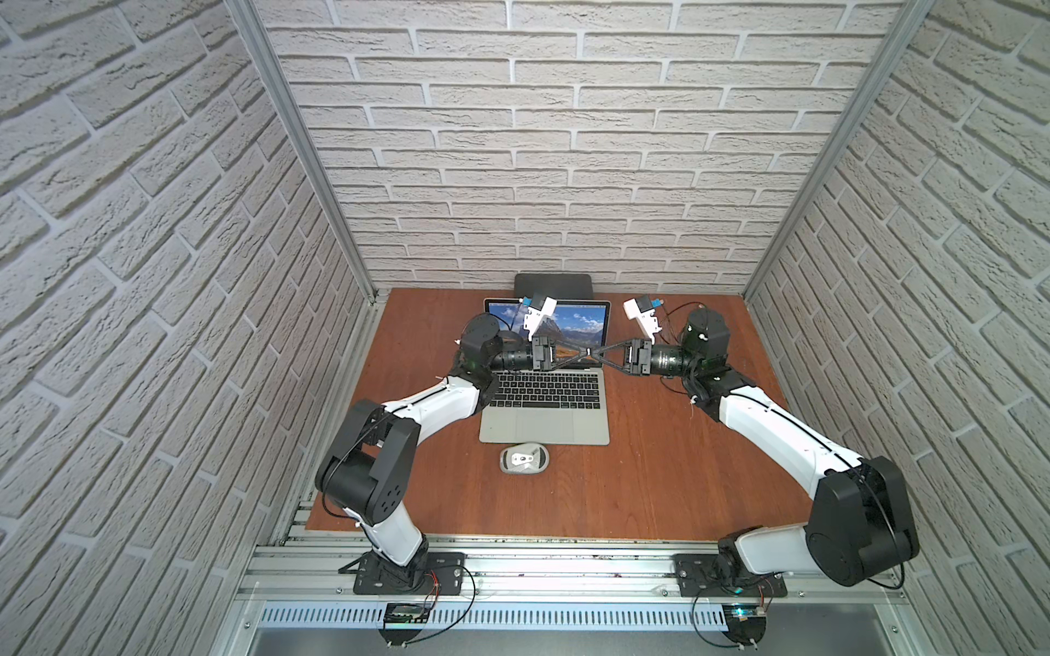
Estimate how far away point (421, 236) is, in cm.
111.4
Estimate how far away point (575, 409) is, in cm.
96.9
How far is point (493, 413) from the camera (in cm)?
96.6
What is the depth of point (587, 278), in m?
1.201
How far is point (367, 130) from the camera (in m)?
0.888
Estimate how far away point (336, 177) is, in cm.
97.2
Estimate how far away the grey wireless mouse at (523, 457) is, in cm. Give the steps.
Edge pixels: (497, 457), (549, 457)
Physical size ~ 11.3 cm
Size in the image = 549 - 497 = 52 px
Focal length ~ 400 px
Distance = focal length * physical size / size in the image = 400 * 11.3 / 52 = 86.9 cm
